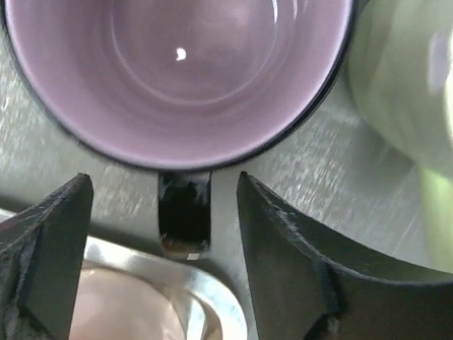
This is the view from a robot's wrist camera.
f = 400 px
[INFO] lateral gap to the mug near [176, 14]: Right by 0.5 centimetres.
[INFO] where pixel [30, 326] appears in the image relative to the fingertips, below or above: Below.
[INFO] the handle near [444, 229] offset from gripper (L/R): Right by 10.4 centimetres.
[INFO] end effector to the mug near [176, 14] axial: 7.1 centimetres.
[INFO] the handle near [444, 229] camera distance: 14.7 centimetres.
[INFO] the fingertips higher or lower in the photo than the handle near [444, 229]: Higher.
